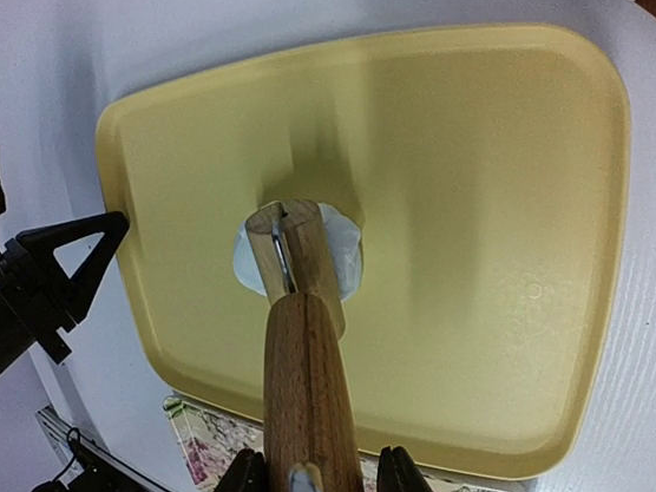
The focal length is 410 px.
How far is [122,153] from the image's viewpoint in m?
0.256

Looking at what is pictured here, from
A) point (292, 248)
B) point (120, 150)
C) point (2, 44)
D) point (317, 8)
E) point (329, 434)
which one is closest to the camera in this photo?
point (329, 434)

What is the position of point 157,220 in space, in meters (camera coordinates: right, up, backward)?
(-0.115, 0.018, -0.257)

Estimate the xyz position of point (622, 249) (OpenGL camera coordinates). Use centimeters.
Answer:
(12.3, 0.0, -14.0)

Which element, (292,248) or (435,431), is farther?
(435,431)

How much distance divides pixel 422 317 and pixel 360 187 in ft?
0.229

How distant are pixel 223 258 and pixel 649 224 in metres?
0.224

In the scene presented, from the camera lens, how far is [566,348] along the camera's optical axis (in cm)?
16.2

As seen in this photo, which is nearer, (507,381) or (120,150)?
(507,381)

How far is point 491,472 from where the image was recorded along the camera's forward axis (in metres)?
0.192

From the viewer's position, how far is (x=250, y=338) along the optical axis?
251 millimetres

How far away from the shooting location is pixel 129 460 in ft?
1.520

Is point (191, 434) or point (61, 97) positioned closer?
point (61, 97)

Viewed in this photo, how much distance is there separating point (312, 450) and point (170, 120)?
21.0 centimetres

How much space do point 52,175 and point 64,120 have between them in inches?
2.45

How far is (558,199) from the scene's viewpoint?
14.7 centimetres

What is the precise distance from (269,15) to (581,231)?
174 millimetres

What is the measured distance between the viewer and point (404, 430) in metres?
0.220

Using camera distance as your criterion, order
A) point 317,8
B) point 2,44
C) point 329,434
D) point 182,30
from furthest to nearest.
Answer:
point 2,44, point 182,30, point 317,8, point 329,434

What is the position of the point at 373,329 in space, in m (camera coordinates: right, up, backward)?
(0.024, -0.043, -0.207)

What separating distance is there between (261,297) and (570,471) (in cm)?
21.1

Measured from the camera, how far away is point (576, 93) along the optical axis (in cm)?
13.0

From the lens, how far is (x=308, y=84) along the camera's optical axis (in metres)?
0.180
